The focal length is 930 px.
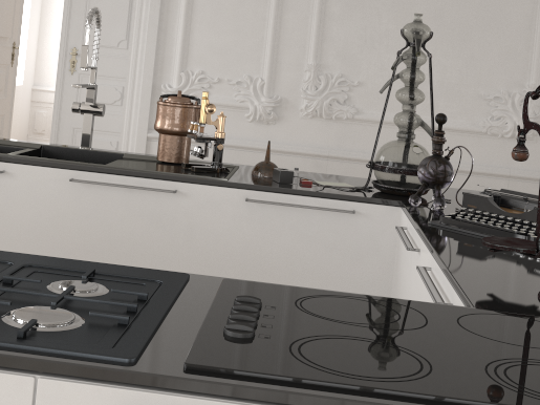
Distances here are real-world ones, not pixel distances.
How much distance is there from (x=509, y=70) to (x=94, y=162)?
3251 millimetres

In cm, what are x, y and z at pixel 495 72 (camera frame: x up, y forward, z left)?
(84, 598, -146)

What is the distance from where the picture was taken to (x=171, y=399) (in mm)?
1180

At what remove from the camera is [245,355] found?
1282 millimetres

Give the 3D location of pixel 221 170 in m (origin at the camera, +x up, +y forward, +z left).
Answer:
(0.12, 3.46, 0.18)

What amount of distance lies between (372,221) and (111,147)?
387 cm

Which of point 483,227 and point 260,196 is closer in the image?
point 483,227

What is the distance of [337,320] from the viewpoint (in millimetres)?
1511

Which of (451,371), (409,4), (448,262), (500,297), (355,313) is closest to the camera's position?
(451,371)

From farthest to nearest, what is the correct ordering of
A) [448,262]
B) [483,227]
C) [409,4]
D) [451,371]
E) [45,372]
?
1. [409,4]
2. [483,227]
3. [448,262]
4. [451,371]
5. [45,372]

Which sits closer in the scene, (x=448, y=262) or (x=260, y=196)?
(x=448, y=262)

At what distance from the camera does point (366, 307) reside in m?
1.62

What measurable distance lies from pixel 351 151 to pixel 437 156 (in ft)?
9.90

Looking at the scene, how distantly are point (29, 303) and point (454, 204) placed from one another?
2091mm

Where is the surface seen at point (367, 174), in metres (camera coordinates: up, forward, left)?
(0.18, 6.08, -0.63)

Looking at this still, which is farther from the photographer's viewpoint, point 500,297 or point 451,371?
point 500,297

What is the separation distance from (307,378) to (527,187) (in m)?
5.09

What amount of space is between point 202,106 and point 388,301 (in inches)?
73.8

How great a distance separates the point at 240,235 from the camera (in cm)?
322

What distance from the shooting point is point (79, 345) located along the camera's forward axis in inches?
49.3

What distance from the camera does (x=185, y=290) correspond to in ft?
5.33

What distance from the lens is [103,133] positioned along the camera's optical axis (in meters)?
6.74

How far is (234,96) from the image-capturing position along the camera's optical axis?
6068 millimetres
